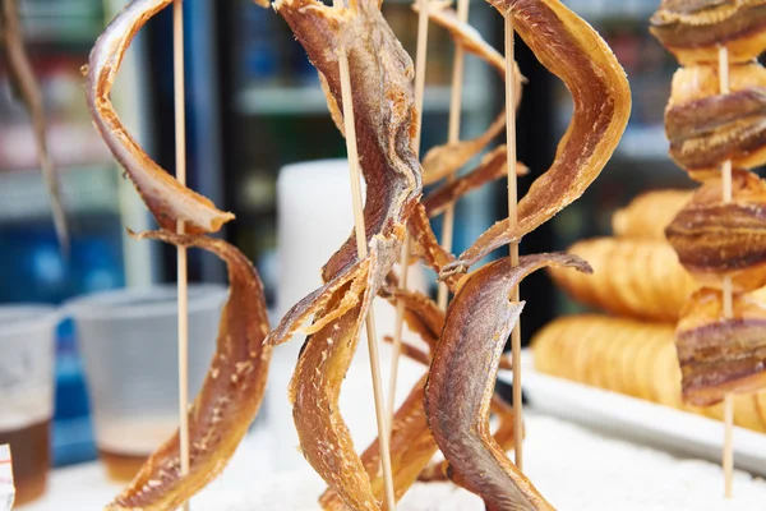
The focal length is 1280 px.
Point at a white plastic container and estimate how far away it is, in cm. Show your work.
Location: (139, 364)
Edges: (111, 474), (162, 288)
Size in pixels = √((162 − 111)² + (474 − 288)²) = 193 px
Actual size ≈ 12.1 cm
Depth = focal length × actual size / size in pixels = 1280 × 12.1 / 193 = 80.2 cm
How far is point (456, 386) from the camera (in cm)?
56.3
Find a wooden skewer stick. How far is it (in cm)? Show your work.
Location: (513, 226)
Edges: (510, 12), (521, 468)
Size in pixels = √((521 − 510)² + (468 − 12)²) = 456 px
Actual size ≈ 20.5 cm
Depth = focal length × actual size / size in pixels = 1280 × 20.5 / 456 = 57.5 cm
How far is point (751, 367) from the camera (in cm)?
65.1
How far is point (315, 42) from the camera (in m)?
0.558
